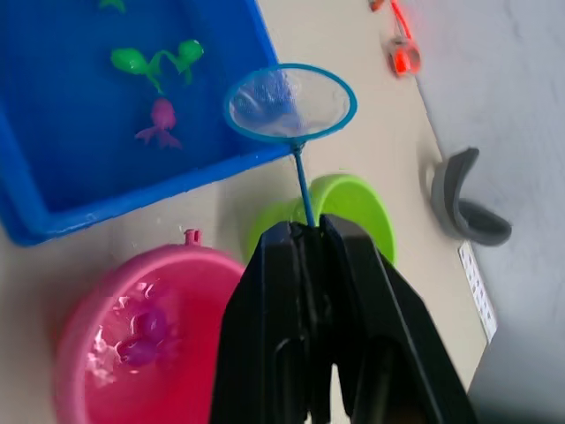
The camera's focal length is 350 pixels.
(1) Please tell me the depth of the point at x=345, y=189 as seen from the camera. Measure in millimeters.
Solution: Estimated at 305 mm.
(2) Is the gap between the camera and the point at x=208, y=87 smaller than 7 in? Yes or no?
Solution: no
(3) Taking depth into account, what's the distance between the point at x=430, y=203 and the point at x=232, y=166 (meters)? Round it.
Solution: Approximately 0.41 m.
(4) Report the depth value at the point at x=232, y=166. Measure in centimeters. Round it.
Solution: Maybe 23 cm.
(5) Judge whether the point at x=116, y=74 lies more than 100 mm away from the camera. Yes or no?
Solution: yes
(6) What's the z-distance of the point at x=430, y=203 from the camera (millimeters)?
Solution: Around 545 mm.
